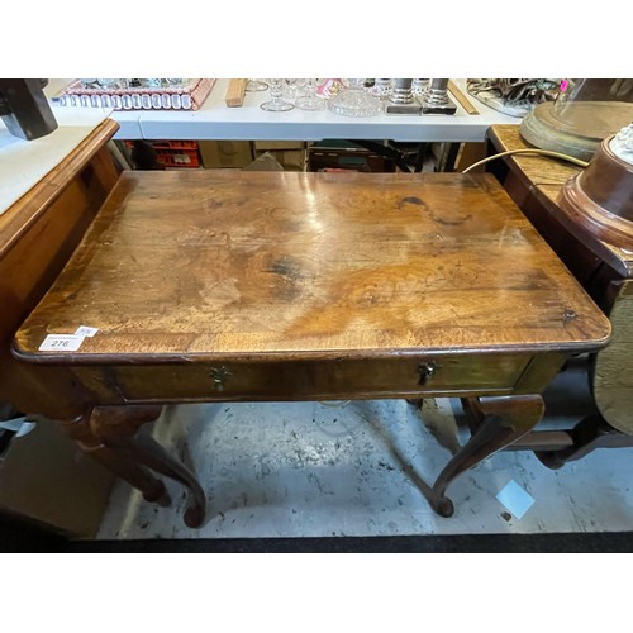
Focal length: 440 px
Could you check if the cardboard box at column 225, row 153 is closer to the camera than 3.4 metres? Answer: Yes.
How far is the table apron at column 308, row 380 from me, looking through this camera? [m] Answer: Approximately 0.619 metres.
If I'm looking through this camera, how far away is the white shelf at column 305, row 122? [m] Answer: Approximately 1.066 metres.
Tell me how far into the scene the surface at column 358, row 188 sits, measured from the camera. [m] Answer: Approximately 0.782 metres.
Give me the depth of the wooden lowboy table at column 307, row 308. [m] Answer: Approximately 0.579 metres.
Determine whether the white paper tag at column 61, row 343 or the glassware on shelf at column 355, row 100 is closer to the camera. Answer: The white paper tag.
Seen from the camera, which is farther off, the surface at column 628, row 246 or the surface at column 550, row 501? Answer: The surface at column 550, row 501.
